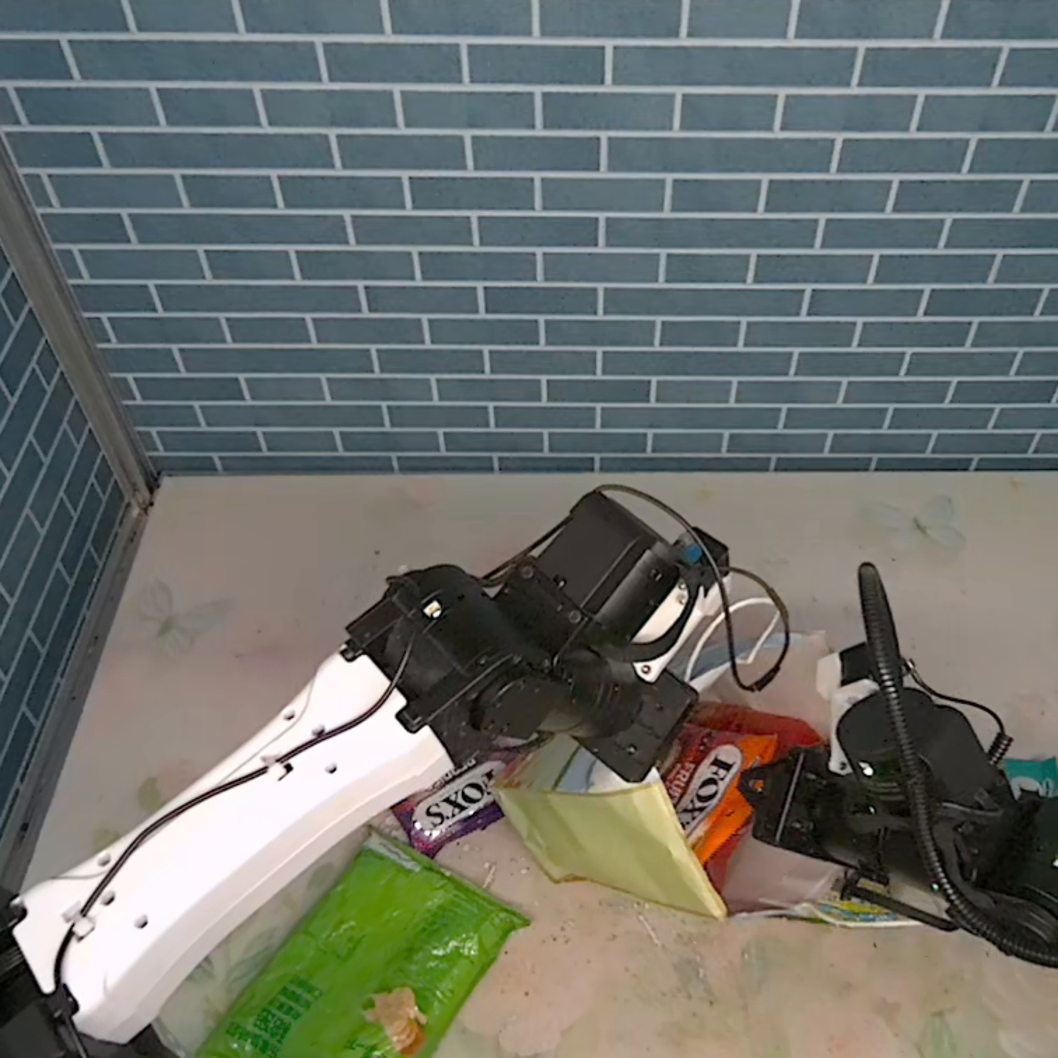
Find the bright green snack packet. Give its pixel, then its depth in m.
(344, 1011), 0.804 m
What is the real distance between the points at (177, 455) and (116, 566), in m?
0.149
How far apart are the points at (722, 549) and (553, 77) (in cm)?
51.7
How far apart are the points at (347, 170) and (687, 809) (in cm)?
66.4
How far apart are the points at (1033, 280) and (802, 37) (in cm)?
37.2
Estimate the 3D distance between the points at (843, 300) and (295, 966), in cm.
82.2
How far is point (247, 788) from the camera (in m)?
0.437
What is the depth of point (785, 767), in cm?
66.2
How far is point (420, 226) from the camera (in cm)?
101.6
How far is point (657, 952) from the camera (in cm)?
88.0
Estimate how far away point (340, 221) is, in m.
1.011
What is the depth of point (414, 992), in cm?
81.1
